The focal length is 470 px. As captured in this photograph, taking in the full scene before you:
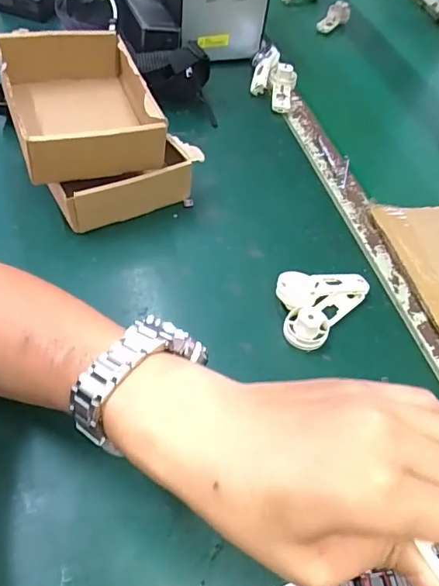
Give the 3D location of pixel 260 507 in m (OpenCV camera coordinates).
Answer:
(0.016, 0.087, 0.191)

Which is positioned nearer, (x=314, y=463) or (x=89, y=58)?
(x=314, y=463)

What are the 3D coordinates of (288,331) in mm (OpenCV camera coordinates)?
(63, 35, 432)

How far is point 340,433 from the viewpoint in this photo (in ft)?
0.62

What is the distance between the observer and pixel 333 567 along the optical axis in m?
0.20

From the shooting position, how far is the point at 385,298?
1.597ft

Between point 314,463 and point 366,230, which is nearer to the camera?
point 314,463

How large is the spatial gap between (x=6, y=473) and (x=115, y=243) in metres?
0.23

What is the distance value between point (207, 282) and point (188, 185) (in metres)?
0.12

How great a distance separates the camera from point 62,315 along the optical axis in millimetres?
290

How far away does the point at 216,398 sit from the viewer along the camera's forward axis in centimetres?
22.8

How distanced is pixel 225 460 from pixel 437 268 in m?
0.39

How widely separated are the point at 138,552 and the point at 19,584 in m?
0.08

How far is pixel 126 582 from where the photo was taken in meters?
0.32

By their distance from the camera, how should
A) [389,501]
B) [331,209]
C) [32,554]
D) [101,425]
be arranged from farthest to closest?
[331,209] > [32,554] > [101,425] > [389,501]

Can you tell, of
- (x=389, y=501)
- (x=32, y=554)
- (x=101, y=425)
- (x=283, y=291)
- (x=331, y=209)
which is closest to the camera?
(x=389, y=501)

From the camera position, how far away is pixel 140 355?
0.820 ft

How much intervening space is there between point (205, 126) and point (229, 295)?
0.896 feet

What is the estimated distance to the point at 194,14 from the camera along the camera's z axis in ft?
2.08

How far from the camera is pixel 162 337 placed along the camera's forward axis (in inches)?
10.15

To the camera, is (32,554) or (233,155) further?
(233,155)

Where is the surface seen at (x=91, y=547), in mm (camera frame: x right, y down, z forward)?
(-88, 175, 324)

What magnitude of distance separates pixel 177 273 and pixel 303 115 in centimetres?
34.0
